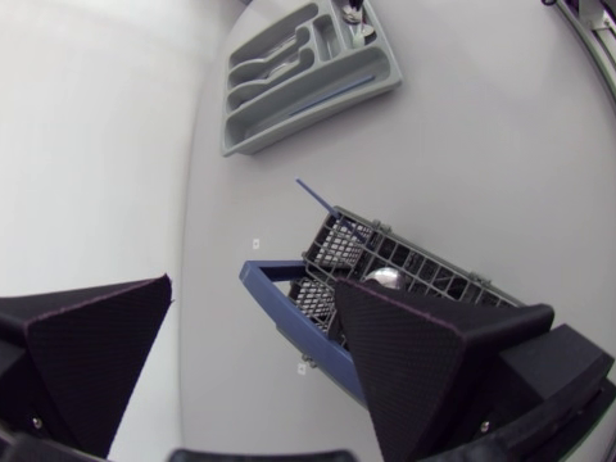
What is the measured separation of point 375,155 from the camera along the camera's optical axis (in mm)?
399

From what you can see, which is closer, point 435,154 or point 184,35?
point 435,154

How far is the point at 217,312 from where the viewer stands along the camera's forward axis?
1.845 ft

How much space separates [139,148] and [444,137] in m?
0.666

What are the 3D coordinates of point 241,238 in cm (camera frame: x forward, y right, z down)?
(54.6, -12.6, 1.4)

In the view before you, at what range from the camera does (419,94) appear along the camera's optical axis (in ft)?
1.189

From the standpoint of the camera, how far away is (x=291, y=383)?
426mm

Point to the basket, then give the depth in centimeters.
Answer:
(408, 272), 22.5 centimeters

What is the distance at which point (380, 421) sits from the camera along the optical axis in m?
0.071

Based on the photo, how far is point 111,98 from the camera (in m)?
0.548

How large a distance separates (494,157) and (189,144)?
2.411ft

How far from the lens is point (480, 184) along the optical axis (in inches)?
12.02

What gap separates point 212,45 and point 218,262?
782 millimetres

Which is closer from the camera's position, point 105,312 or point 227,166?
point 105,312

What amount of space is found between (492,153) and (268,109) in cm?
39.8

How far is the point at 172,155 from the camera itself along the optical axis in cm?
69.6

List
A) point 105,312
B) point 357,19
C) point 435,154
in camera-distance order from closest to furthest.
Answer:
point 105,312 < point 435,154 < point 357,19

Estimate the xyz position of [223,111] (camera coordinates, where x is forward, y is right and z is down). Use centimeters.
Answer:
(54.9, -17.0, -24.9)
